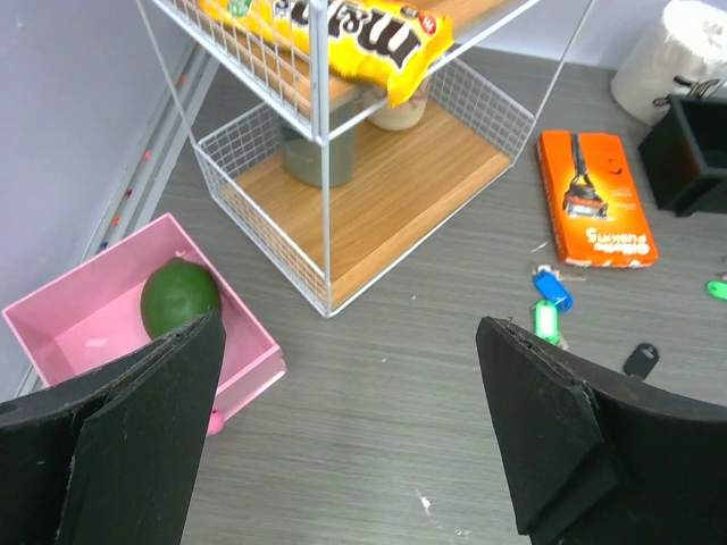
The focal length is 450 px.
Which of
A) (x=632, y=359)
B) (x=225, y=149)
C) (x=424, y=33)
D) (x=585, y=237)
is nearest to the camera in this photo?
(x=424, y=33)

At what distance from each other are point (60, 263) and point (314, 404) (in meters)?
0.280

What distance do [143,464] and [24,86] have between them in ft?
1.274

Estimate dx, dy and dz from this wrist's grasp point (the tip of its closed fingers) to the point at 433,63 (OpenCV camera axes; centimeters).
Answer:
(4.2, -13.8, 10.1)

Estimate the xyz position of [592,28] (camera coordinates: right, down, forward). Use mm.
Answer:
(317, -342, 613)

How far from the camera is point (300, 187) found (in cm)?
49.3

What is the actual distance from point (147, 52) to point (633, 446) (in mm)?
603

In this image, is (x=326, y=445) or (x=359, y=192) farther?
(x=359, y=192)

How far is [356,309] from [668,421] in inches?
15.19

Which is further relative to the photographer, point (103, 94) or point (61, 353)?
point (103, 94)

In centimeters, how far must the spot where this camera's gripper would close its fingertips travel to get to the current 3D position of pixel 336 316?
29.2

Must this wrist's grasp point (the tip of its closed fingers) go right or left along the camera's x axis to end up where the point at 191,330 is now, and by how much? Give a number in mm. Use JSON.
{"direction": "left", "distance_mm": 46}

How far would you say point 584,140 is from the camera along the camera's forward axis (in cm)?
54.0

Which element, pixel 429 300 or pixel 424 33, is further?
pixel 429 300

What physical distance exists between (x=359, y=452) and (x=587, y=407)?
0.333 meters

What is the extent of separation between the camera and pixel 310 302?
43.7 cm

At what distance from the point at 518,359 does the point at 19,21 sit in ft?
1.411

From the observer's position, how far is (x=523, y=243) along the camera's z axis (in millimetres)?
492

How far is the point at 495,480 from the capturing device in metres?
0.381

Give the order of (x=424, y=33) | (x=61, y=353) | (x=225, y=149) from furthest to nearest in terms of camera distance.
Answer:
(x=225, y=149) > (x=61, y=353) > (x=424, y=33)

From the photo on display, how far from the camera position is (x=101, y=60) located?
433mm

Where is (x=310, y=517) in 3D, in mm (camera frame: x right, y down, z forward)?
(-44, 197, 360)

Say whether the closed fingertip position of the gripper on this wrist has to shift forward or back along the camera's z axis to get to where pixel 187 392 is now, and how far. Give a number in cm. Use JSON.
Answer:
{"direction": "back", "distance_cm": 3.2}

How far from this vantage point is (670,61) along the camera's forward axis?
1.714 ft

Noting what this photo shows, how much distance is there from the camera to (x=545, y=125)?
578 millimetres

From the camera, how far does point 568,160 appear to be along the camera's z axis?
0.525 meters

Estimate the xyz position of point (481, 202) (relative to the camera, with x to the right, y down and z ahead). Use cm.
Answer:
(13.4, -8.3, 51.4)
